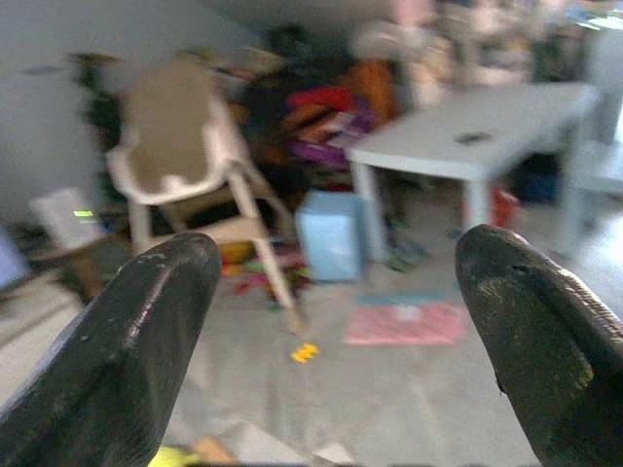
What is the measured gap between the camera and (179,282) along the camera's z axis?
3.02 inches

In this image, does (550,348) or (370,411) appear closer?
(550,348)

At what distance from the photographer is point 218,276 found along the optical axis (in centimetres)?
10.3

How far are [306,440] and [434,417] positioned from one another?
303 millimetres

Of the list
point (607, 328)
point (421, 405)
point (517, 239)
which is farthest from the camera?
point (421, 405)

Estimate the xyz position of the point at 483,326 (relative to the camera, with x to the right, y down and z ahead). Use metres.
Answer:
(0.038, 0.021, 0.089)

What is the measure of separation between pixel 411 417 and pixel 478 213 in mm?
514

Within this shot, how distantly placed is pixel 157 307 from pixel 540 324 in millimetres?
66

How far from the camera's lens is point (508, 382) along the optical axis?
3.12 inches

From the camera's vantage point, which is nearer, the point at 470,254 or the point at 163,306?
the point at 163,306

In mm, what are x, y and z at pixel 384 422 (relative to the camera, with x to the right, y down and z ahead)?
(163, 443, 924)

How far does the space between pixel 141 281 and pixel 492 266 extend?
0.069 meters

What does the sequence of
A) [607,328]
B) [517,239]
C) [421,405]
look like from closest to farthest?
[607,328] < [517,239] < [421,405]

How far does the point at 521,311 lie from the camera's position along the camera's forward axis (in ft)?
0.241

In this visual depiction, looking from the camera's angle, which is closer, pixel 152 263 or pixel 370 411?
pixel 152 263

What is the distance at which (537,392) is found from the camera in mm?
71

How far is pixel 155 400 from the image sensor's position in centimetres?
6.9

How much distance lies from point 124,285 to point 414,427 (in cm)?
97.1

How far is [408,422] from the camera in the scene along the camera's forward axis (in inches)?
35.86

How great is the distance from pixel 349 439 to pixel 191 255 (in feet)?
3.148

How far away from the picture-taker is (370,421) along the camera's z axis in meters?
0.935

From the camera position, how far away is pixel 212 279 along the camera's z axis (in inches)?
3.81

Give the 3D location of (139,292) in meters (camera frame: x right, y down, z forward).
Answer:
(-0.030, 0.010, 0.068)
